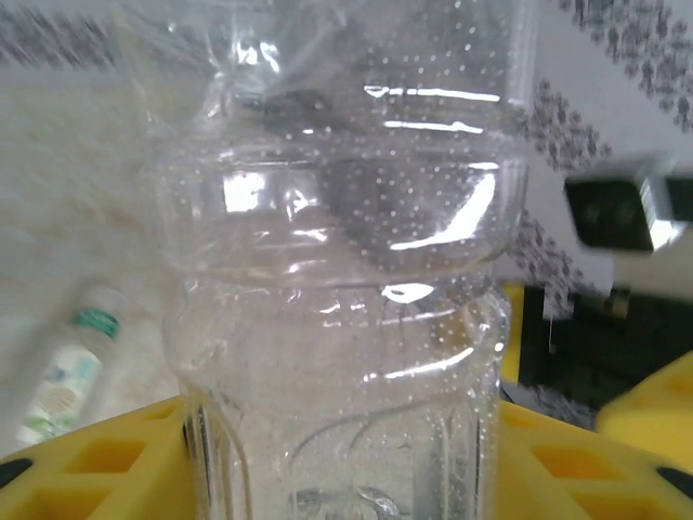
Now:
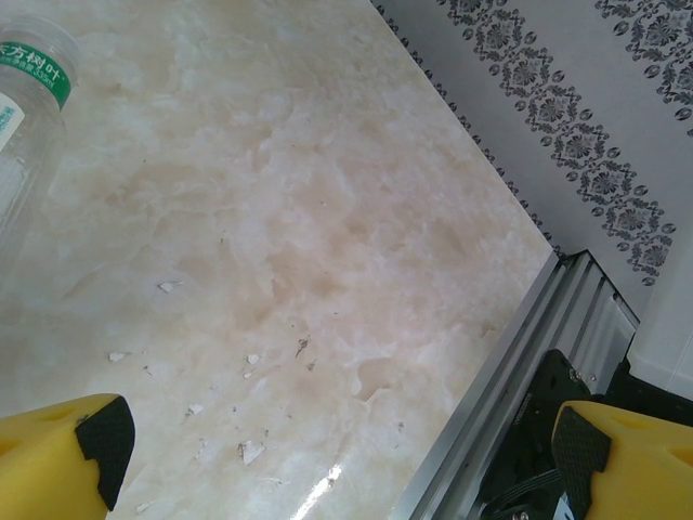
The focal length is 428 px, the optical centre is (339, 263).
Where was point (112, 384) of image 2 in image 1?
out of view
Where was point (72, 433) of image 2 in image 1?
on the gripper
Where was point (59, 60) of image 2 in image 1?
[113, 313]
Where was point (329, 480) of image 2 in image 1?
out of view
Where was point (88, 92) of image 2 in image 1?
[124, 319]
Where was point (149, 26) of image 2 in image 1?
[165, 262]
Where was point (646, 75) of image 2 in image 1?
[518, 266]
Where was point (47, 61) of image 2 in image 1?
[109, 318]
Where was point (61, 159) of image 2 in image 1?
[106, 372]
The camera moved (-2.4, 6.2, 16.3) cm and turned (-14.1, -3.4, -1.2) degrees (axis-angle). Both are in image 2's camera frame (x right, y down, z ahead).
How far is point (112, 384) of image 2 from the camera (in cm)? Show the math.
Match in image 1: out of view, so can't triangulate
Depth ~ 23.5 cm
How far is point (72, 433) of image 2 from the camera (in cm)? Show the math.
Match in image 1: it moves with the camera, so can't triangulate
Depth ~ 7.4 cm
